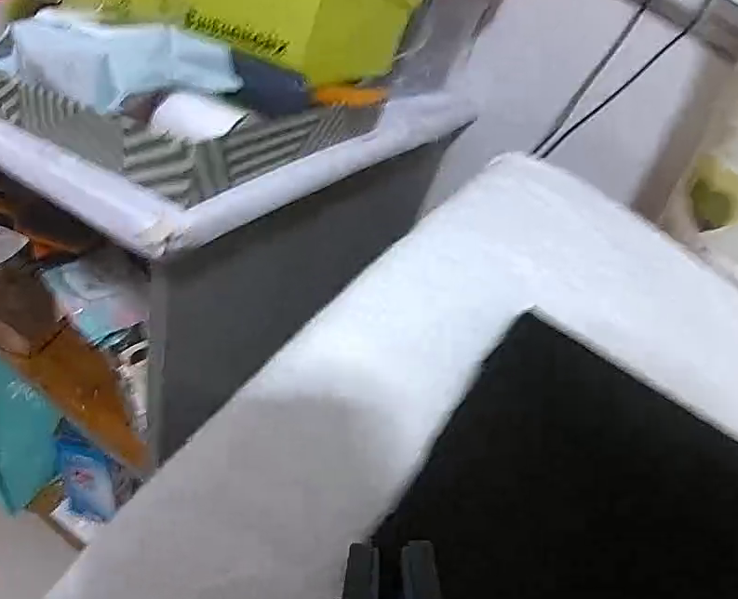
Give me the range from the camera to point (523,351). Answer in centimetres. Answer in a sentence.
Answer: The distance from the camera to point (523,351) is 23.3 cm.
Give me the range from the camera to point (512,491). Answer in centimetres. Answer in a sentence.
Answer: The distance from the camera to point (512,491) is 17.2 cm.
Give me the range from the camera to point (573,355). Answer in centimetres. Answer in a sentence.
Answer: The distance from the camera to point (573,355) is 24.2 cm.
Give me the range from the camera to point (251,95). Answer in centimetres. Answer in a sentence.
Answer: The distance from the camera to point (251,95) is 33.1 cm.
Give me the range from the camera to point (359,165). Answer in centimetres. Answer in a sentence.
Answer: The distance from the camera to point (359,165) is 41.2 cm.
